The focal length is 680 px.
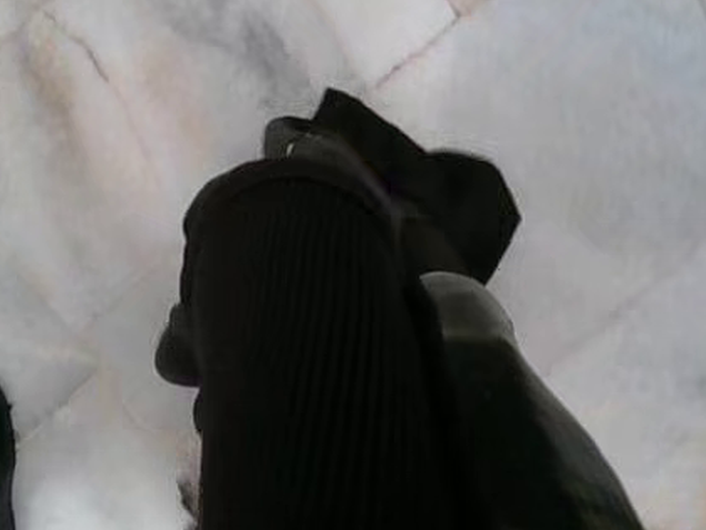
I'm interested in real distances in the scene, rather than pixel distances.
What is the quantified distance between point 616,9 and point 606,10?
1.0 centimetres

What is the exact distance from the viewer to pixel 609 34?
695 millimetres

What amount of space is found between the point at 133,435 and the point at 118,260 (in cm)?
17.0

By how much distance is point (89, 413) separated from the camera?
0.635 metres

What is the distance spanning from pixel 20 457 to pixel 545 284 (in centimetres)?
53.9

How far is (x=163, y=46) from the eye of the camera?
0.646 m

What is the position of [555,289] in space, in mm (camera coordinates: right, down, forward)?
(195, 24, 686)

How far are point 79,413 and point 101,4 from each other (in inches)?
15.61

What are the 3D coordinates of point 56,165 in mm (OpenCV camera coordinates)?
(-287, -97, 634)

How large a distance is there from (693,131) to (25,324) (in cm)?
67.7

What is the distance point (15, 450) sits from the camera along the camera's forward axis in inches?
24.62

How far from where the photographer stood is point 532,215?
683 millimetres

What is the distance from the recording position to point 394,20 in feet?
2.199

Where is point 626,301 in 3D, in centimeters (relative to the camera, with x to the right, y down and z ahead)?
(26.6, 3.6, 69.6)

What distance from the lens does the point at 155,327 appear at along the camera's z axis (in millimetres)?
641

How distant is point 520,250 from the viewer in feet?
2.237

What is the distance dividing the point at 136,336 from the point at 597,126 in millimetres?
492

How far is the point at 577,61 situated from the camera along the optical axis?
691 millimetres
